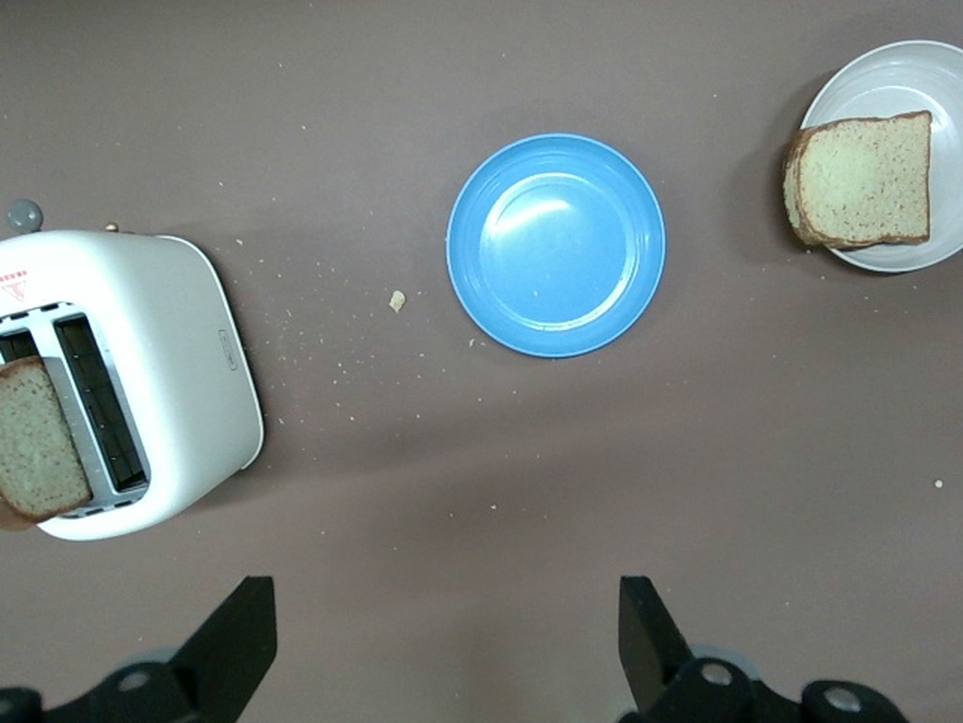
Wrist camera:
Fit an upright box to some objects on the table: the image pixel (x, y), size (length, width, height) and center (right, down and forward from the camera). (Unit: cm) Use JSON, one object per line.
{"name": "blue plate", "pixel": [555, 243], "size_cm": [19.4, 19.3, 1.9], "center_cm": [6.8, -10.4, 54.1]}

